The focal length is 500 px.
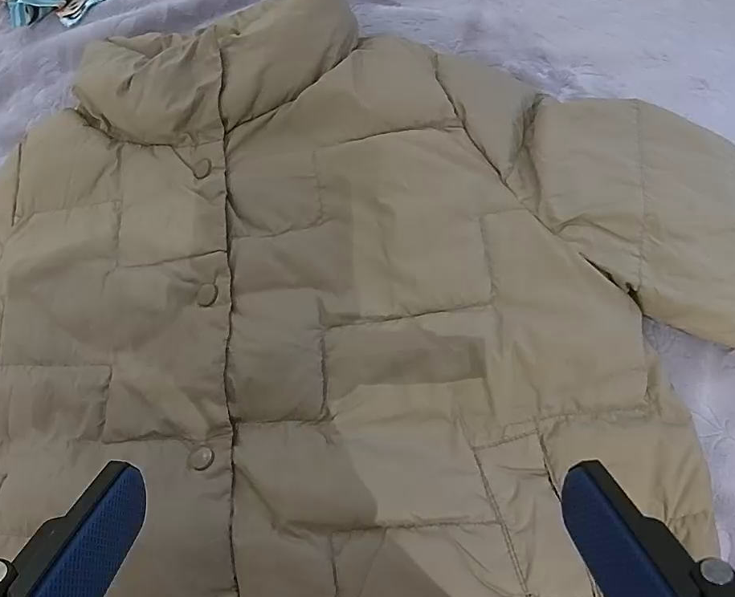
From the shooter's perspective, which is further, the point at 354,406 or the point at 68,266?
the point at 68,266

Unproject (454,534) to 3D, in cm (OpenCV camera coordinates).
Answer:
(4.6, 12.3, 23.6)

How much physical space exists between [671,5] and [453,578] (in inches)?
21.87

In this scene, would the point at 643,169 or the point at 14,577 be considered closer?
the point at 14,577

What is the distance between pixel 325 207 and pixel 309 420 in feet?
0.46

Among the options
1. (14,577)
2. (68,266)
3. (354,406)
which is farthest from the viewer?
(68,266)

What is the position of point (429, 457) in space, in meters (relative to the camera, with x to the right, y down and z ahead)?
(0.035, 0.088, 0.264)

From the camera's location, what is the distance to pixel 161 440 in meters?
0.27

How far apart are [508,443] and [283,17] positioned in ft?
1.08

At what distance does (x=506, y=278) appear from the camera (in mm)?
295

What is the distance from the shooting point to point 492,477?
0.849 feet

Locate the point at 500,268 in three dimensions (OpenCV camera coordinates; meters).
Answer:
(0.082, -0.019, 0.298)

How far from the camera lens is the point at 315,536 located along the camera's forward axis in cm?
23.8

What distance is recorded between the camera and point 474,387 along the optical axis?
0.907ft

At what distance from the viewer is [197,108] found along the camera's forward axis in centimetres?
34.0

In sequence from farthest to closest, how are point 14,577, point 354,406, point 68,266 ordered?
point 68,266
point 354,406
point 14,577

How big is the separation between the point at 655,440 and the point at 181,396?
28.6 cm

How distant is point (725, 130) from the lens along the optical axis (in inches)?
12.72

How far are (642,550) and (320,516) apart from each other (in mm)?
199

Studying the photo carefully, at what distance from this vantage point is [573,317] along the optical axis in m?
0.28

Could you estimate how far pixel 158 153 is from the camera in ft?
1.17

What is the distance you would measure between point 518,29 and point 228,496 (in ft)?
1.38
